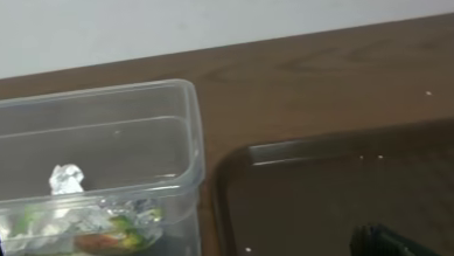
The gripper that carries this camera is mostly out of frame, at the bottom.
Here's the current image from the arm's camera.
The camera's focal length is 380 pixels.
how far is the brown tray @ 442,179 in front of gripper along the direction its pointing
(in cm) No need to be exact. 19 cm
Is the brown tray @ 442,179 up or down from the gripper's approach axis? down
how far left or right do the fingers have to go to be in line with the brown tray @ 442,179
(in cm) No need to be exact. 22 cm to the right
